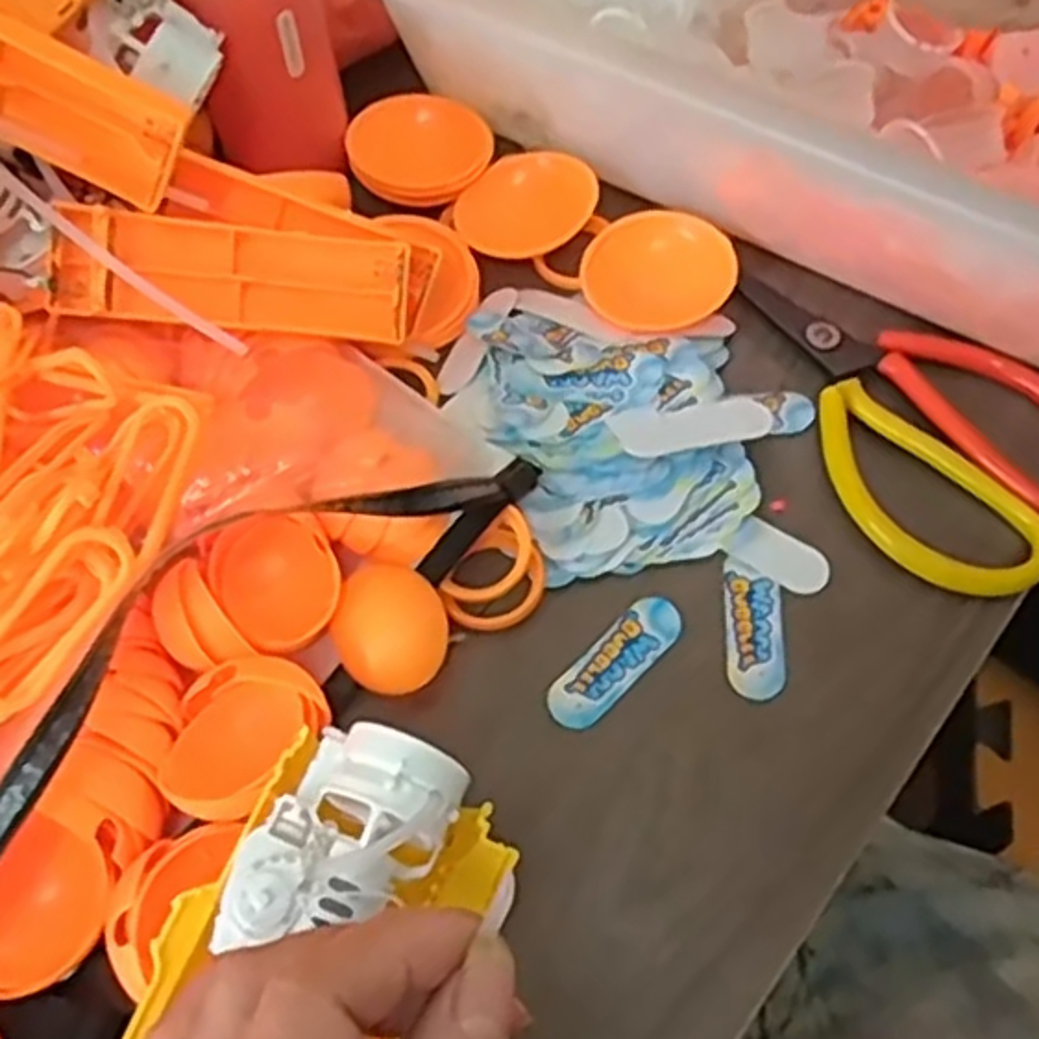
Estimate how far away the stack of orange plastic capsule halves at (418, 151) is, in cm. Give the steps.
Edge pixels: (344, 148), (494, 148)
True size ≈ 5.9 cm
Size in pixels = 494 - 344 = 150 px
Focal length ≈ 1080 px
Distance from the camera = focal length * true size / size in pixels = 1080 * 5.9 / 150 = 42.5 cm
